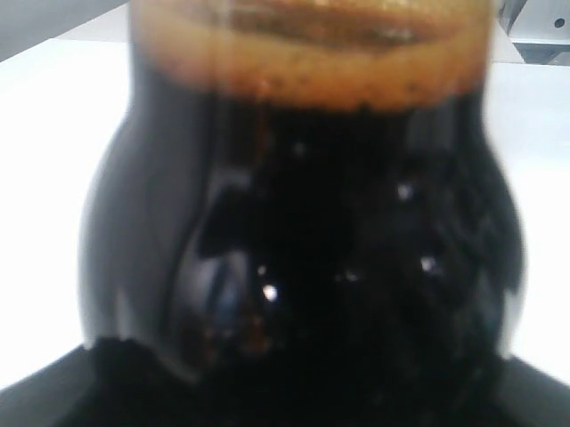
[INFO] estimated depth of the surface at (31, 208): 32 cm
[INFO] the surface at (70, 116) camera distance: 45 cm
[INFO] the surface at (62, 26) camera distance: 110 cm
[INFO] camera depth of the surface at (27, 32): 100 cm
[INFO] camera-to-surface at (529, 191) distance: 33 cm
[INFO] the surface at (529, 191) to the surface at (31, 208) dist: 37 cm
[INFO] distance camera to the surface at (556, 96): 46 cm
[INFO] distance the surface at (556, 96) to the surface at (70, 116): 50 cm
